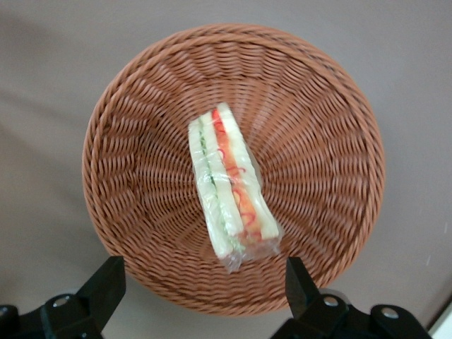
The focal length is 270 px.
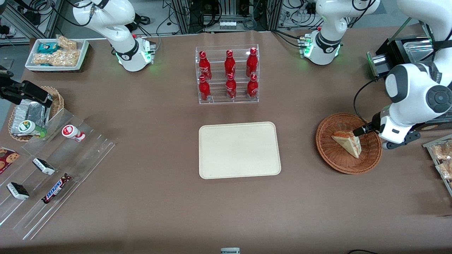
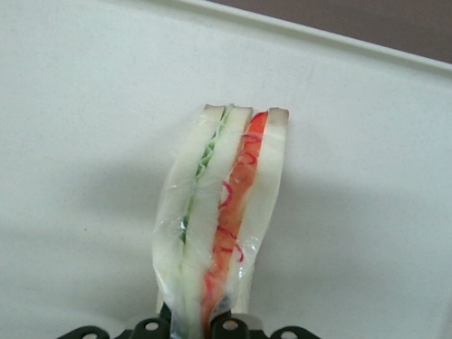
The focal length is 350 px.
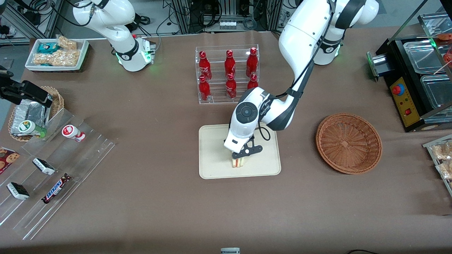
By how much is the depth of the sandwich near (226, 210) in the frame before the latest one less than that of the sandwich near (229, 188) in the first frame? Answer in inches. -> 3.0 inches.
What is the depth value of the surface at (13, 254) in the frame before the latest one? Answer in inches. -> 8.1 inches.
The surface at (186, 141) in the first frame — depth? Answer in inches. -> 11.8 inches.
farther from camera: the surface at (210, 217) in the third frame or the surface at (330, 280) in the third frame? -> The surface at (330, 280) in the third frame.
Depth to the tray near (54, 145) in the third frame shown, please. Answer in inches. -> 7.8 inches.
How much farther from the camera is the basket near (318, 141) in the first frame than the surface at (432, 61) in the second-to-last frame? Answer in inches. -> 3.5 inches.
